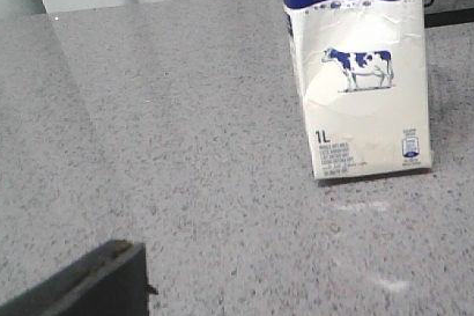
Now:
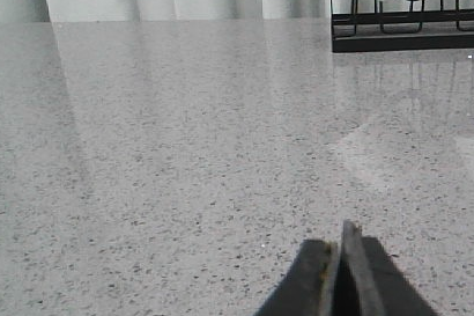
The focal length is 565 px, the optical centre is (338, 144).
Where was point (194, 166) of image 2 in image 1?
[210, 213]
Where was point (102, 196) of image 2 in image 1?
hidden
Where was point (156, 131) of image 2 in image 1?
[168, 165]
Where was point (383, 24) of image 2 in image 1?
out of view
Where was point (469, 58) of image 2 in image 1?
out of view
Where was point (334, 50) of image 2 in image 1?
hidden
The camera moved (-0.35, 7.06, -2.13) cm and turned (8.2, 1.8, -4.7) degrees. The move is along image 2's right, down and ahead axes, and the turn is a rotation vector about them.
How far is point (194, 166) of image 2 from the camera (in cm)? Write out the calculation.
Match in image 1: (210, 213)
Lens distortion: small
With the camera's turn undone = (210, 213) rotated by (-8.2, -1.8, 4.7) degrees = (179, 286)
Shift in y = 286 - 166 = 120 px
Pixels from centre = 286 - 144 = 142 px
Depth = (focal length * move down - pixels from centre * move ahead) / shift = (565 * 7.06 - 142 * (-2.13)) / 120 = (3988.9 - (-302.46)) / 120 = 4291.36 / 120 = 35.8 cm
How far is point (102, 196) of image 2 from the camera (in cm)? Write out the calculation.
Match in image 1: hidden, so can't triangulate
Depth: about 32.5 cm
